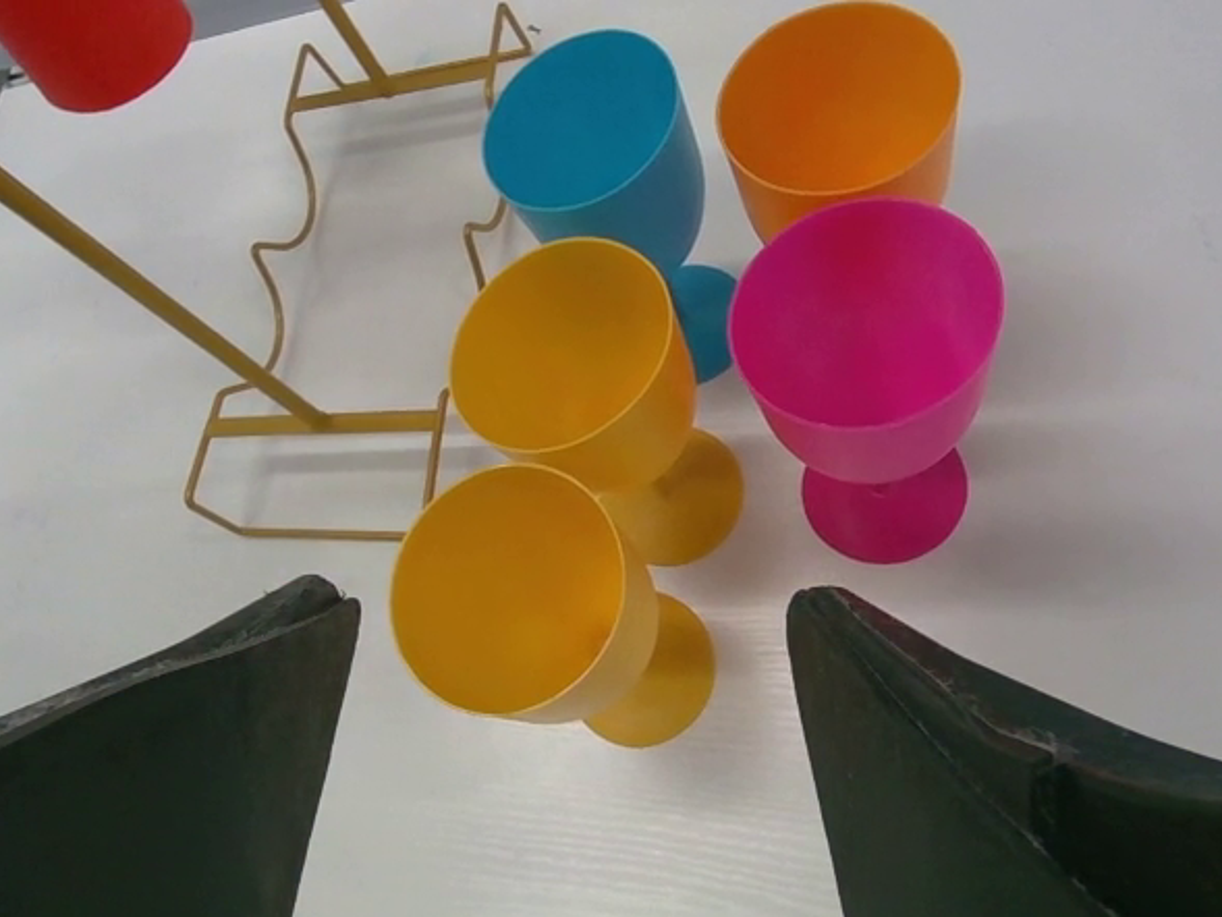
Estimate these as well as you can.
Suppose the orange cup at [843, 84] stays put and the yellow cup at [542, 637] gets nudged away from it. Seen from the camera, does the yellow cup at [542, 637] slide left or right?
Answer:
left
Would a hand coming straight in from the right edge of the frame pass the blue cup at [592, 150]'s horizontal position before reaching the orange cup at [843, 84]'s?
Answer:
no
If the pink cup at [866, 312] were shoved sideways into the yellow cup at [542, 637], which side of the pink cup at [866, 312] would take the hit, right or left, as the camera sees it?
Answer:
left
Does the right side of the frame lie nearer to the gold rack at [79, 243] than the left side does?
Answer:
no
